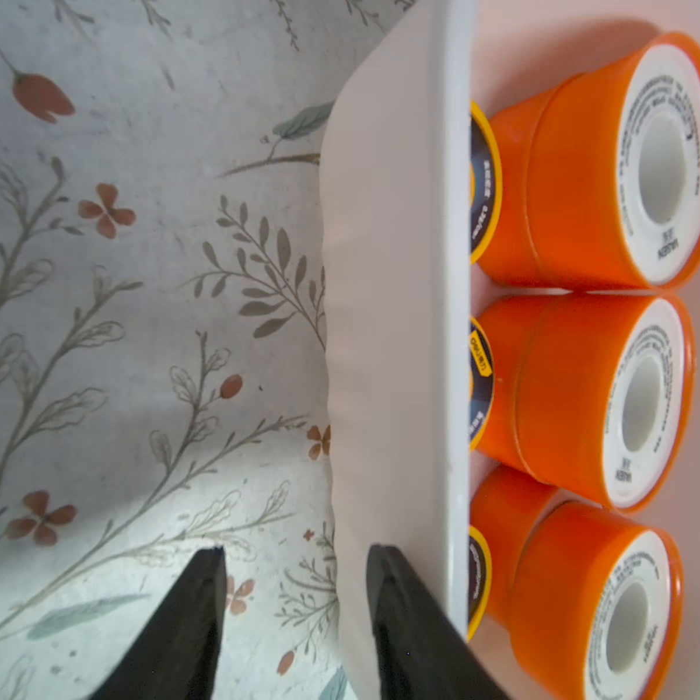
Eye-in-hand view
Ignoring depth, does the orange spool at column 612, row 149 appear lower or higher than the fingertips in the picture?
higher
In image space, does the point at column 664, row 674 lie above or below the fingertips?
below
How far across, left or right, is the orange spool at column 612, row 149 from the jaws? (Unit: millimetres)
79 mm right
